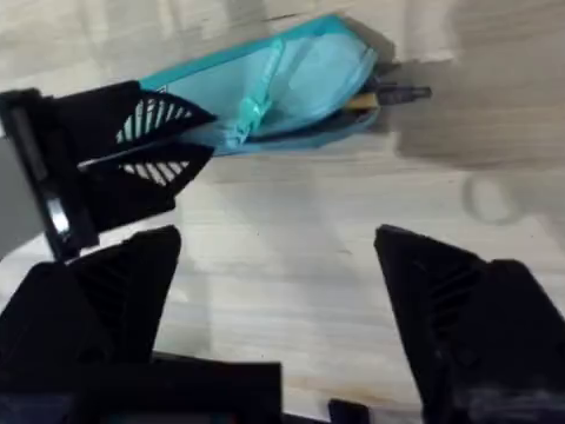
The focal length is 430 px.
Work out whether the pens at x=392, y=94 or the surface at x=284, y=205 is the more distant one.
The surface at x=284, y=205
Could you tell me how far apart the surface at x=284, y=205 and the surface at x=193, y=198 really are? Answer in cm.
10.3 cm
Now determine: the surface at x=58, y=194 or the surface at x=193, y=198, which is farther from the camera?
The surface at x=193, y=198
Can you tell me whether the surface at x=75, y=223 or the surface at x=288, y=226 is closer to the camera?
The surface at x=75, y=223
How far does the surface at x=389, y=35 lie from the point of view of this shot? Answer in cm.
31.1 cm
Could you estimate how far the surface at x=542, y=239 is from the camera? Answer in cm.
33.4 cm
Determine the distance from the surface at x=75, y=223 to the pens at x=392, y=94. Answer in cm.
21.3 cm
